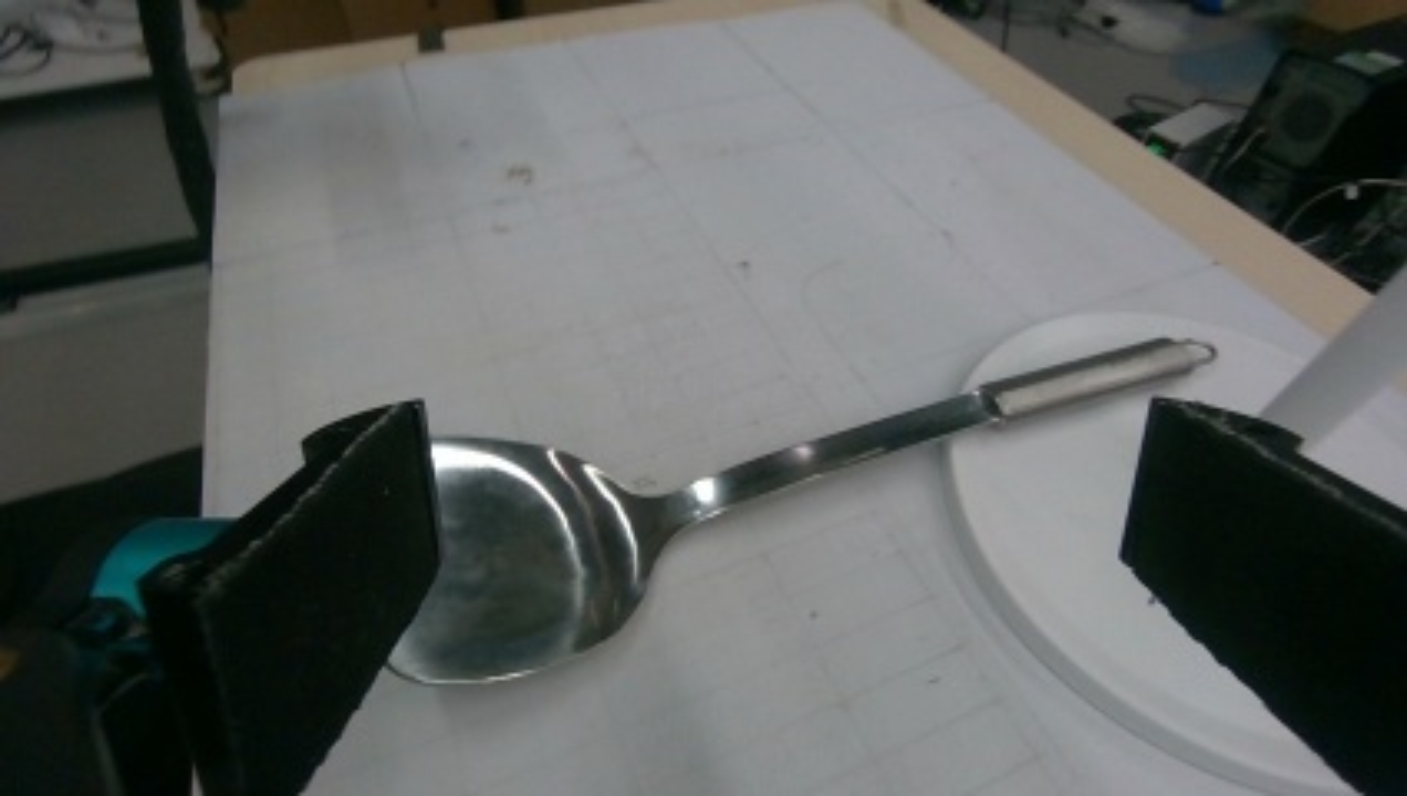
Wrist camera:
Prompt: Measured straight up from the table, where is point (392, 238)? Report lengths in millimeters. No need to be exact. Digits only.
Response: 0

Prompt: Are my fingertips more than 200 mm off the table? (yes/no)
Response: no

